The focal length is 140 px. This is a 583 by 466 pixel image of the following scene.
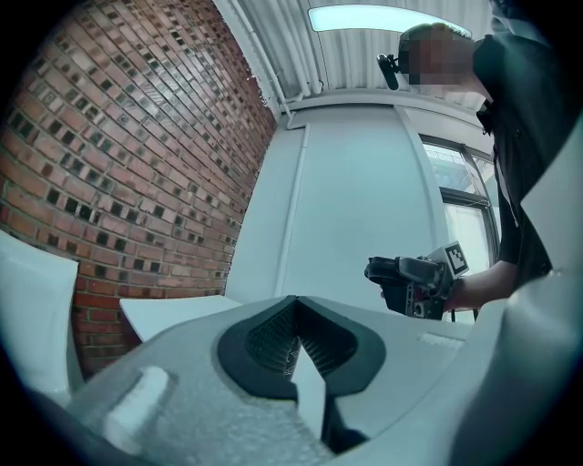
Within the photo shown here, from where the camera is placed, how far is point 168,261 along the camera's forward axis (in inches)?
19.65

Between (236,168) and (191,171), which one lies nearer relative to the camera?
(191,171)

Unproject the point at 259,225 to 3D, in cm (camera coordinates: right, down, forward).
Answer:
(-24.8, -2.9, 95.7)

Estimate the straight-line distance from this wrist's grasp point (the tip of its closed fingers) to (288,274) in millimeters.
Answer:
710

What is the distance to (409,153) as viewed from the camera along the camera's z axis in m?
0.790

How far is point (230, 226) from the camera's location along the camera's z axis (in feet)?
2.922

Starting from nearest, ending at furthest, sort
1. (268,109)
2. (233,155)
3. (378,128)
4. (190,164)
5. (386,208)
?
1. (190,164)
2. (386,208)
3. (233,155)
4. (378,128)
5. (268,109)

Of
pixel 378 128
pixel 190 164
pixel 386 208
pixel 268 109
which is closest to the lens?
pixel 190 164

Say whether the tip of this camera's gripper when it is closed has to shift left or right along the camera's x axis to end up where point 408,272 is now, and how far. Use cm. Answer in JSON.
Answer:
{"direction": "right", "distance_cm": 15.6}

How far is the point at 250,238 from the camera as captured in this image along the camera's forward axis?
942 mm

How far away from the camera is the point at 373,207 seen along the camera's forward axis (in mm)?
765

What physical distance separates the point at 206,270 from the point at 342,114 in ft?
5.955

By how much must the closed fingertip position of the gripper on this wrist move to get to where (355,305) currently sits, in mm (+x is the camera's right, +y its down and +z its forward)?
(314, 345, 519)

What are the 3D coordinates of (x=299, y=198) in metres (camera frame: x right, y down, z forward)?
(0.036, -0.211, 0.931)

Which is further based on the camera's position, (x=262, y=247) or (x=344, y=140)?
(x=344, y=140)

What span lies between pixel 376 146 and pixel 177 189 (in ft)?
4.385

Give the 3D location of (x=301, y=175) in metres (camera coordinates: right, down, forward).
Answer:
(0.052, -0.405, 0.983)

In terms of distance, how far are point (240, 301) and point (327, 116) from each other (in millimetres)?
1839

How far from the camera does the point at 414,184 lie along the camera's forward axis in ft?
2.357

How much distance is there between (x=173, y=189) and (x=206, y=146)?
0.312 m

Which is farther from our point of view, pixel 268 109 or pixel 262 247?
pixel 268 109

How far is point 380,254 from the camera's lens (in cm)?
67.3

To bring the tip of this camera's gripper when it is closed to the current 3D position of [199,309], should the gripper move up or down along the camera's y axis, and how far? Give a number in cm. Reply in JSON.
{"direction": "down", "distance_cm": 31.0}

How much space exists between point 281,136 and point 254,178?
0.584 metres

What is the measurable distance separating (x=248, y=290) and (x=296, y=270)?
349 millimetres

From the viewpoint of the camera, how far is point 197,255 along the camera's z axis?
658 mm

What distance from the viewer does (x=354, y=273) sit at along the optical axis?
0.684 m
